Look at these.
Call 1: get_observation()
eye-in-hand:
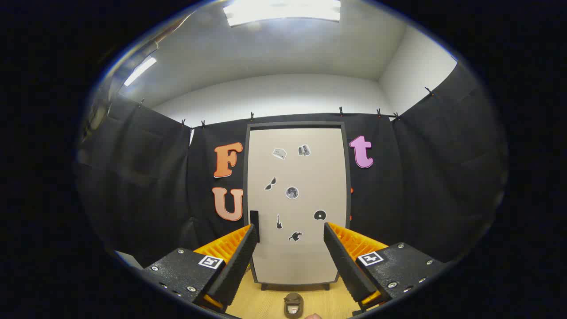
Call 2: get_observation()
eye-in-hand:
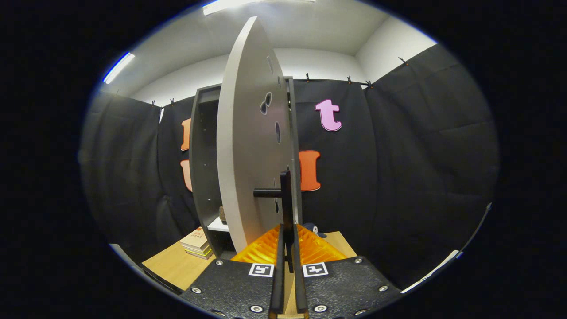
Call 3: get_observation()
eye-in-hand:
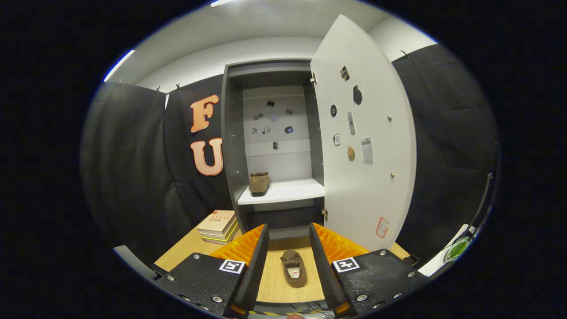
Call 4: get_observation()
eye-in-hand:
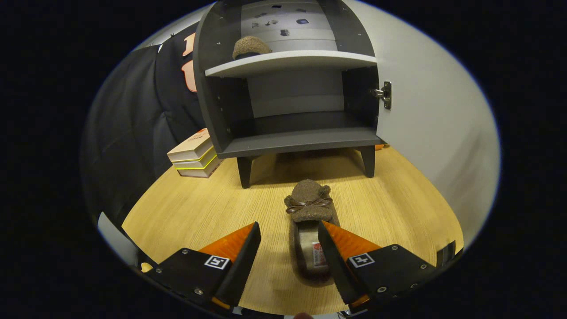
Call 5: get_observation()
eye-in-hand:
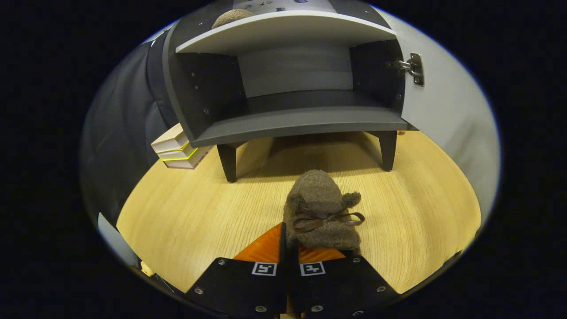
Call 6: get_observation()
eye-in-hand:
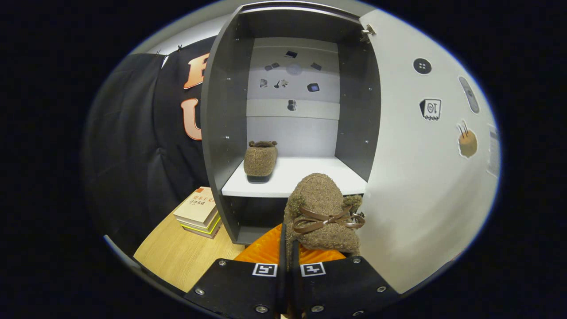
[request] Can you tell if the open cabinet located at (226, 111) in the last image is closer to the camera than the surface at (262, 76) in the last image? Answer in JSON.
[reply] {"result": true}
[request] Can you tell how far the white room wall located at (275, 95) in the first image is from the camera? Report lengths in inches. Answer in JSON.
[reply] {"result_in": 57.5}
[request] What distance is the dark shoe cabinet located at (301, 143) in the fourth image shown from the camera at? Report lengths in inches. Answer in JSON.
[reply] {"result_in": 10.0}
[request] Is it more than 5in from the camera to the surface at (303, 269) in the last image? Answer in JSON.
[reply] {"result": false}
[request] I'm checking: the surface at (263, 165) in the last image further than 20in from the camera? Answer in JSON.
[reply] {"result": false}
